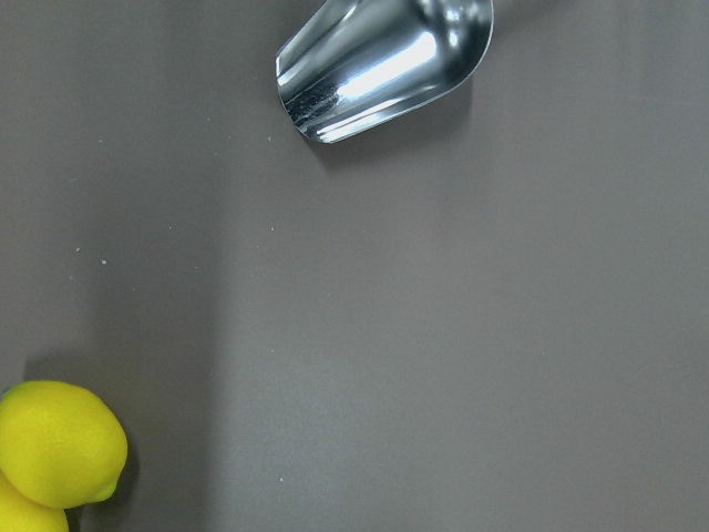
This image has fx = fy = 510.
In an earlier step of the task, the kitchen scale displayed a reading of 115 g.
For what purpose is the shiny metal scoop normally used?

It is normally used to scoop up and transfer loose materials such as ice, grains or flour.

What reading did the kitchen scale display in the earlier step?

115 g

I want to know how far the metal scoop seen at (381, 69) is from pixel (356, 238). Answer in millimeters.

About 116mm.

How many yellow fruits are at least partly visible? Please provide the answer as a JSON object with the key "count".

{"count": 2}

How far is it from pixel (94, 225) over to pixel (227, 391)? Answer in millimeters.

About 149mm.

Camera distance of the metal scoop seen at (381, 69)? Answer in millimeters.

About 341mm.

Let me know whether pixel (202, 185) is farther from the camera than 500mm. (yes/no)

No.

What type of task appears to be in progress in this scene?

Tabletop object handling

